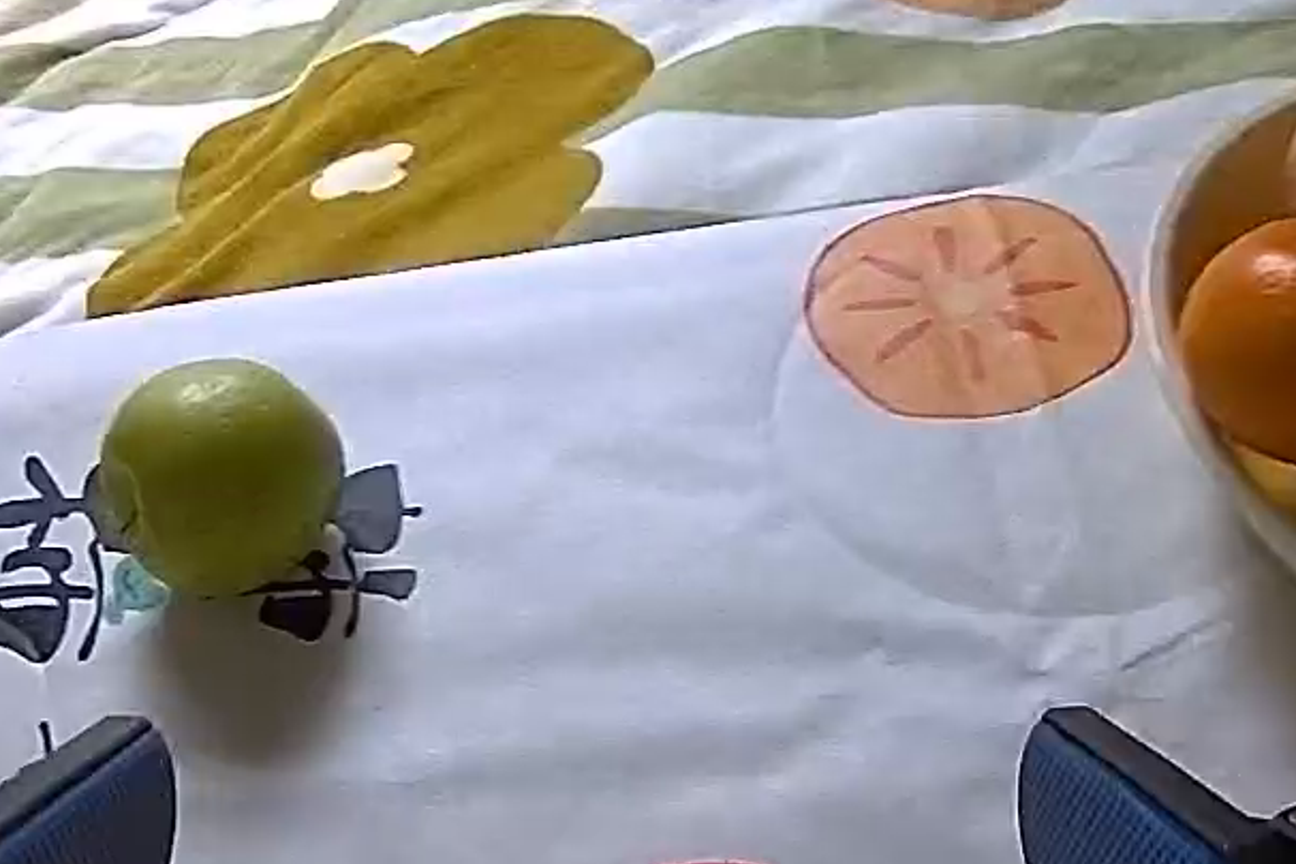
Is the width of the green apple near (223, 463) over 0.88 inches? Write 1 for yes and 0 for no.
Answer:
1
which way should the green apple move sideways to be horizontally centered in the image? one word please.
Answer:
right
